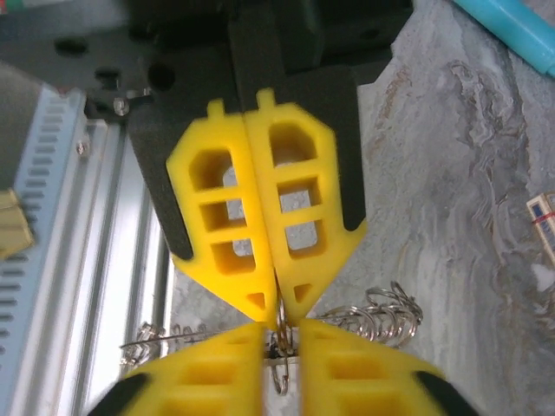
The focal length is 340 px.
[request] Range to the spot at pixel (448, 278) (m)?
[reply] That's 0.263 m.
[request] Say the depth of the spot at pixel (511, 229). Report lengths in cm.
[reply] 28.0 cm from the camera.
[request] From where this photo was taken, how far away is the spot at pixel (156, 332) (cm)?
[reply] Roughly 24.3 cm from the viewpoint.
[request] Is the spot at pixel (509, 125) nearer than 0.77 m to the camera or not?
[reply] yes
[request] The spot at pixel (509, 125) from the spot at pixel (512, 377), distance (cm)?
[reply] Roughly 22.3 cm.
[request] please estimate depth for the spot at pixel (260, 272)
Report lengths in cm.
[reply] The camera is 9.1 cm from the spot at pixel (260, 272).
